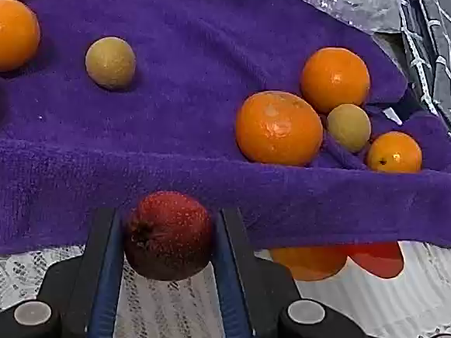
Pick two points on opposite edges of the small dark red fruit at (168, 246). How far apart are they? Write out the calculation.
Actual span ≈ 2.3 cm
Opposite edges: (168, 192), (168, 281)
Span in pixels = 281 − 192 = 89 px
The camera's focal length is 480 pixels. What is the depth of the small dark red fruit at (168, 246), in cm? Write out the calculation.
Distance from the camera = focal length × actual span / span in pixels = 480 × 2.3 / 89 = 12.4 cm
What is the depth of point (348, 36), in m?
0.334
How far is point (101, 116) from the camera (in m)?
0.213
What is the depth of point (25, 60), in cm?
20.8
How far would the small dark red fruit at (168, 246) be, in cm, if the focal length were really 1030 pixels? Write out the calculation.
Distance from the camera = focal length × actual span / span in pixels = 1030 × 2.3 / 89 = 26.6 cm
